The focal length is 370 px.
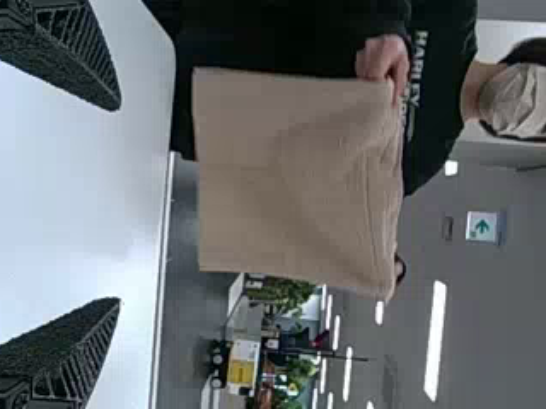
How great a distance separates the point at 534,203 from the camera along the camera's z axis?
8.498 ft

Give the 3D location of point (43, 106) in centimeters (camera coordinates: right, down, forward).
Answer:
(-20.2, -8.6, 31.9)

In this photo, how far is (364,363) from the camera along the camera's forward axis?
7.208 metres

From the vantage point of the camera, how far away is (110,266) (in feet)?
1.510

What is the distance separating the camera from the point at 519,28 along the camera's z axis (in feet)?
6.601

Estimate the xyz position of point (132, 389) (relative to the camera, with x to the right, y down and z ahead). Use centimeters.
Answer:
(-21.3, 28.0, 55.2)

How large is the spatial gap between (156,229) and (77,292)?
0.691 feet

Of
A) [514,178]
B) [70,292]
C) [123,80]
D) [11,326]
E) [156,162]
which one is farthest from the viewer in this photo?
[514,178]

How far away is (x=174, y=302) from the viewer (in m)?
3.727

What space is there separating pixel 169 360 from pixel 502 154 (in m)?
3.400

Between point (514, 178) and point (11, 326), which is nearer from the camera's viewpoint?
point (11, 326)

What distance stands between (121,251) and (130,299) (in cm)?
8.0

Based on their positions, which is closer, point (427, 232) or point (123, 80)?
point (123, 80)

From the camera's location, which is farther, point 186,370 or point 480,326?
point 186,370

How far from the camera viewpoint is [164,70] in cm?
57.8

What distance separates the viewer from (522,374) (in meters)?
2.570

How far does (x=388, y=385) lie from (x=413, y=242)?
91.78 inches

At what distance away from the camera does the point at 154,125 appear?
21.90 inches

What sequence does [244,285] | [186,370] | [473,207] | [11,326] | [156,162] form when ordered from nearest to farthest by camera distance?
1. [11,326]
2. [156,162]
3. [473,207]
4. [186,370]
5. [244,285]

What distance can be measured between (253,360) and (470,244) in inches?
139.64

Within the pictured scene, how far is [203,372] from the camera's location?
5218 millimetres

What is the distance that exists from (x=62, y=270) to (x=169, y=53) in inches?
15.28

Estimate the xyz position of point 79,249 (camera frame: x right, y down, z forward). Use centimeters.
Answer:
(-20.7, 4.8, 39.1)
